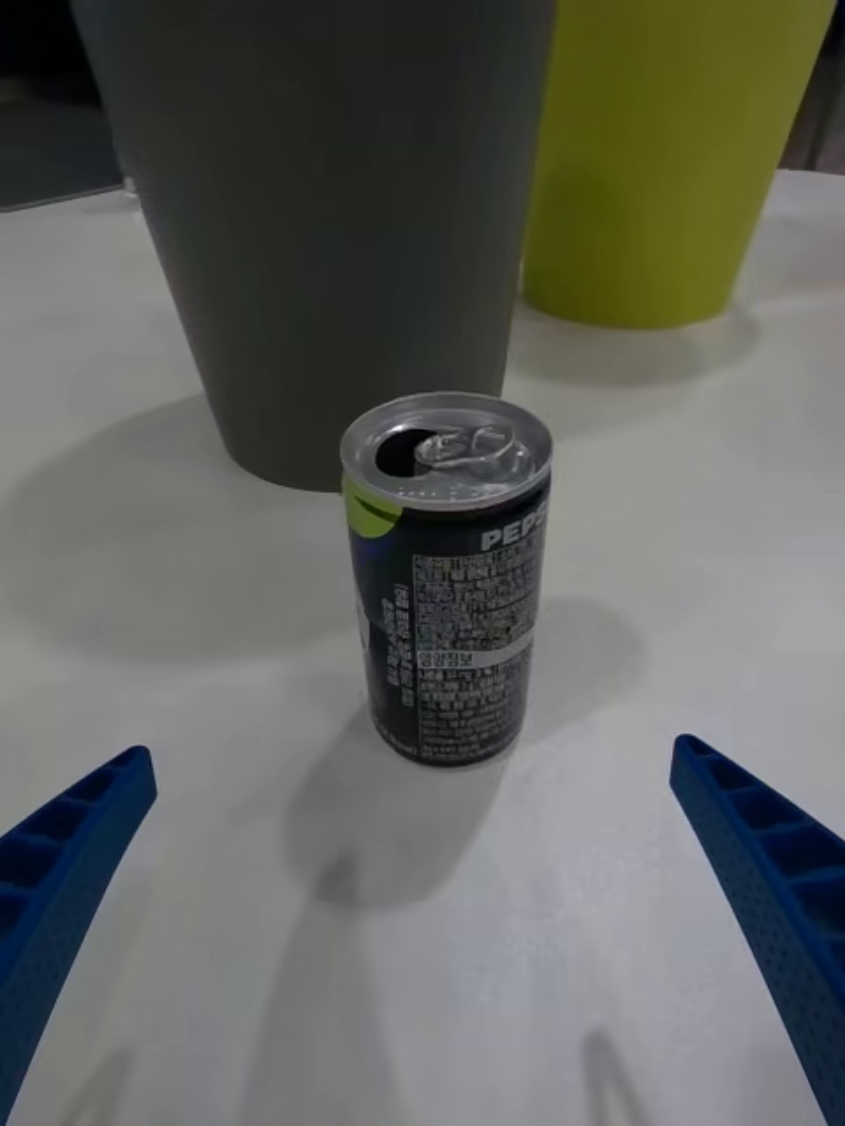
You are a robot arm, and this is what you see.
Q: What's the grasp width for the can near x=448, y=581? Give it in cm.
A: 5 cm
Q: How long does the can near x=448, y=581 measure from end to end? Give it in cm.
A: 11 cm end to end.
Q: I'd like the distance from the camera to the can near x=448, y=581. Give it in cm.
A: It's roughly 17 cm from the lens.
